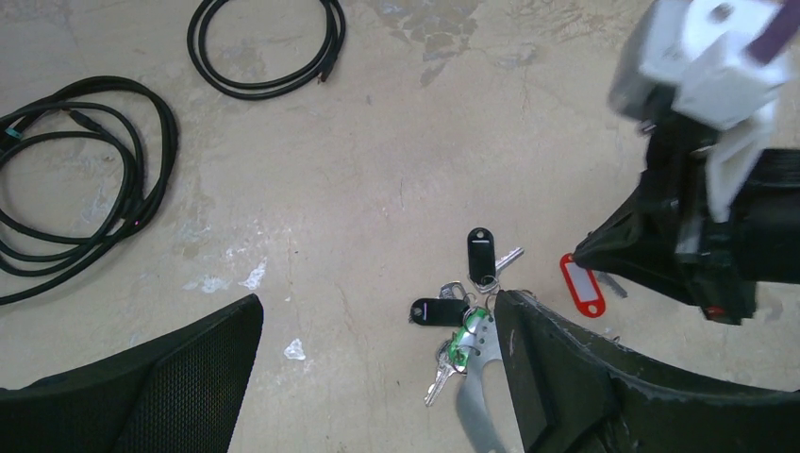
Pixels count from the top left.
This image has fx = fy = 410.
Suppose a toss meant for the red tag near (581, 288) hit the silver key near (445, 370) instead. Did it go wide to the right or left of the target, as seen by the camera?
A. left B. right
A. left
If the image were wrongly displayed as its mirror image, which way would one look from the black tag near (434, 311) to find the red tag near (581, 288), right or left?
A. left B. right
A. left
With y pointing up, when moving the mouse from the red tag near (581, 288) to the silver key near (445, 370), is the vertical offset positive or negative?
A. positive B. negative
B. negative
If the photo were flipped upside down, which of the silver key near (445, 370) or the red tag near (581, 288) would end up nearer the top edge?
A. the silver key B. the red tag
A. the silver key
